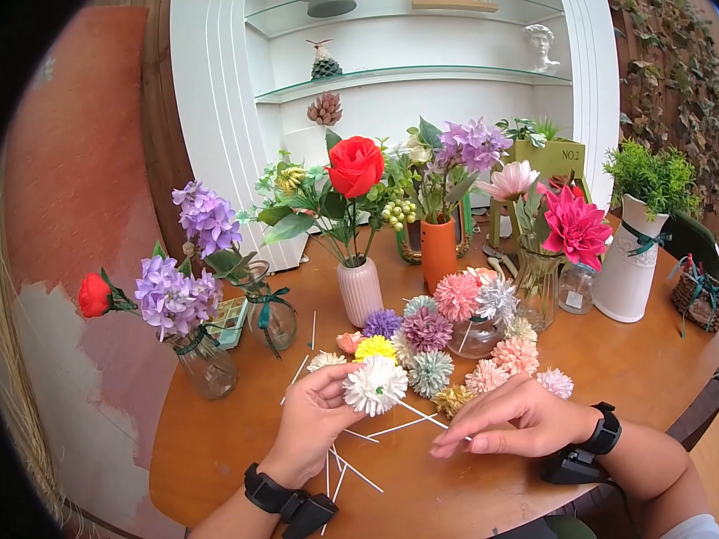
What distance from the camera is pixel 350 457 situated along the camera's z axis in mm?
274

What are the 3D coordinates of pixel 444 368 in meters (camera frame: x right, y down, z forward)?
(0.103, 0.122, 0.313)

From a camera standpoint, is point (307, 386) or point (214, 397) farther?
point (214, 397)

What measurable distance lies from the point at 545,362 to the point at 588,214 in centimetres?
22.4

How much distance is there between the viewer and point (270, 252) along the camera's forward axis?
635 mm

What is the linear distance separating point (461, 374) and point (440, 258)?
0.201m

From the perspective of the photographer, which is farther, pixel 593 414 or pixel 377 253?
pixel 377 253

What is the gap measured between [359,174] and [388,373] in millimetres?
191

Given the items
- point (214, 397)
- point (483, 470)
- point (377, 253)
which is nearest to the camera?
point (483, 470)

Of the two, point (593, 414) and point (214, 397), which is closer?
point (593, 414)

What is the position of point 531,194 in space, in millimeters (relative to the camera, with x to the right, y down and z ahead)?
(234, -108, 317)

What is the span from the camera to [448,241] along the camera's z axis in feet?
1.449

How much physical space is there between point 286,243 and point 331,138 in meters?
0.385

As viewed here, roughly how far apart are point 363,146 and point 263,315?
0.878ft

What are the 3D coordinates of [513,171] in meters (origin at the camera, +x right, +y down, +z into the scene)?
(0.197, -0.132, 0.304)

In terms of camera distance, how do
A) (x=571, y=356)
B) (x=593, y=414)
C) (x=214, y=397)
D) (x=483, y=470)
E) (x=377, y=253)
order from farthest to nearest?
(x=377, y=253) > (x=214, y=397) > (x=571, y=356) > (x=483, y=470) > (x=593, y=414)

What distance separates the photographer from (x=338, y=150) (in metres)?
0.242

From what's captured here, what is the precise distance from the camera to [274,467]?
0.203 m

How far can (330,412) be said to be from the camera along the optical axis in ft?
0.792

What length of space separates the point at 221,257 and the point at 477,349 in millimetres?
388

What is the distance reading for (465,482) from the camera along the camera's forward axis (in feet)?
0.710

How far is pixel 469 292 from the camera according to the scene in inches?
12.84

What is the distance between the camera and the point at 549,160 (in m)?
0.417
